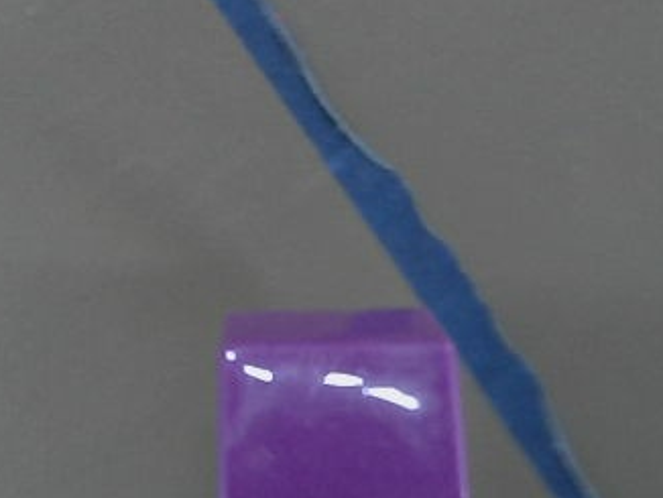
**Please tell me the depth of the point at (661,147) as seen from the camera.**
181 mm

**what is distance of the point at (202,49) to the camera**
174 mm

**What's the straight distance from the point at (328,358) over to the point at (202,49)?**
70 mm

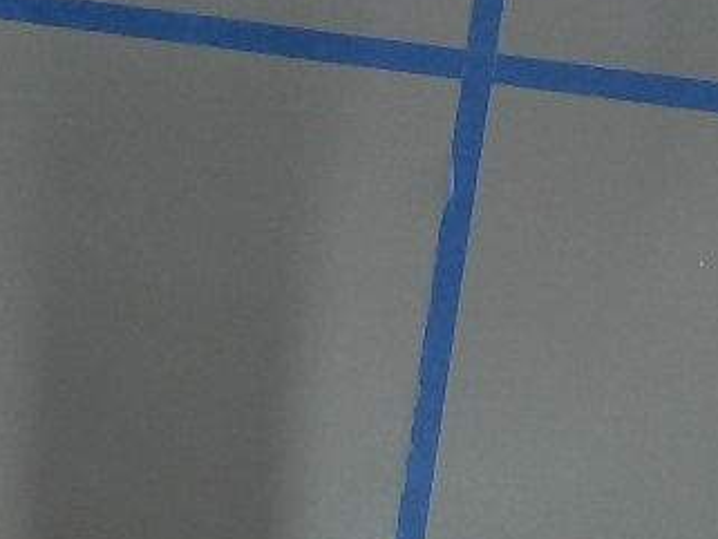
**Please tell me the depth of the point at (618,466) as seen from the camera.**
343 mm

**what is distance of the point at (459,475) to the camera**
346 mm

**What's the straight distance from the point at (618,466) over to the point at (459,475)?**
53 mm

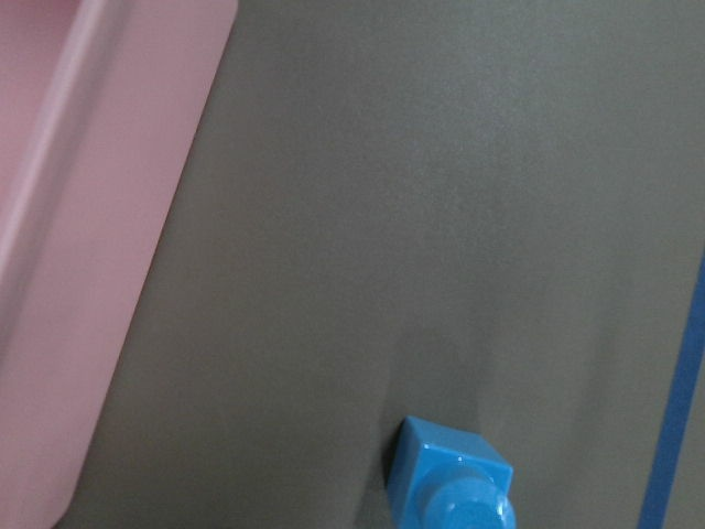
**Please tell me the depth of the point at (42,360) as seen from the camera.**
128 mm

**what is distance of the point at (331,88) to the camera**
208 mm

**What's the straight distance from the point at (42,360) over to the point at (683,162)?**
242 mm

